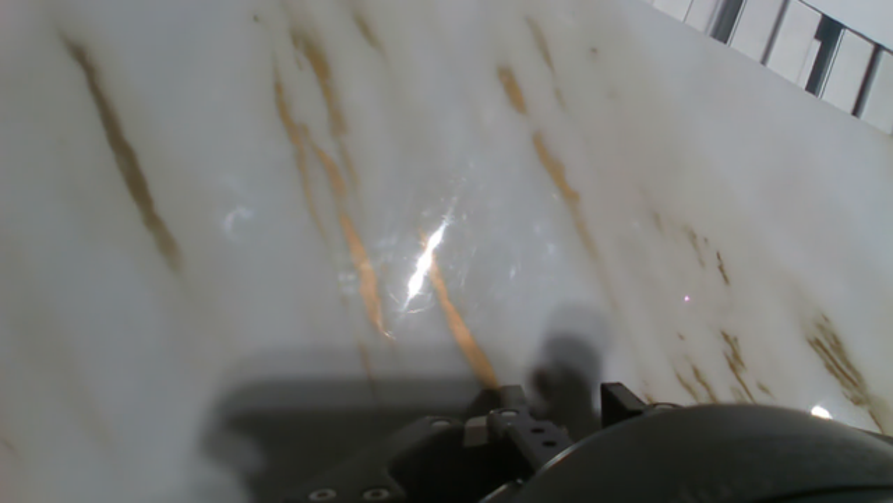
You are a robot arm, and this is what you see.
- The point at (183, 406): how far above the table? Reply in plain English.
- The point at (183, 406) is 0.0 centimetres above the table.
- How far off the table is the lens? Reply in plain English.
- The camera is 22.6 centimetres above the table.
